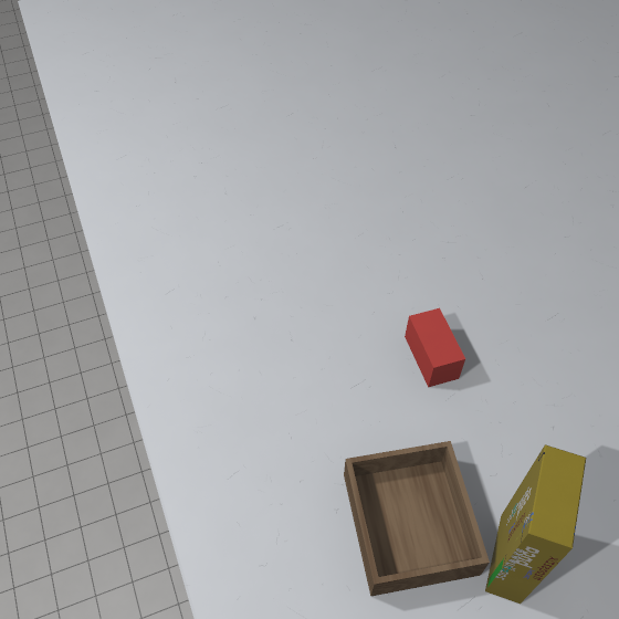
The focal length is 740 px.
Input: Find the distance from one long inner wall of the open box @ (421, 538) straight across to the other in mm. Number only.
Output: 77
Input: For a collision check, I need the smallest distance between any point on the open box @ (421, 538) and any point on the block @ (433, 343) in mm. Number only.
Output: 67
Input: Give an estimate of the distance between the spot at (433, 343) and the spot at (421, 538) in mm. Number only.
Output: 164
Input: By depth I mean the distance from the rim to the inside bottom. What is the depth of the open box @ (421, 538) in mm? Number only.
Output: 29
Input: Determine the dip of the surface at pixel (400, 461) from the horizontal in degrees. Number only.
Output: 90
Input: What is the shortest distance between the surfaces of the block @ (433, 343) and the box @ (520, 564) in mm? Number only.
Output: 124
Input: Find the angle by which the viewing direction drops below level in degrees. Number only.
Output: 55
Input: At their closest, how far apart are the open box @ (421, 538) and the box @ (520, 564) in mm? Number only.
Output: 5
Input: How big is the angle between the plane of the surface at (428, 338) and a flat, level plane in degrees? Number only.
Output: 1
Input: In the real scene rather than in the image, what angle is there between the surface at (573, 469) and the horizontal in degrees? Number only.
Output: 0
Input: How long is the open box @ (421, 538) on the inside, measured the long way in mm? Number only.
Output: 88
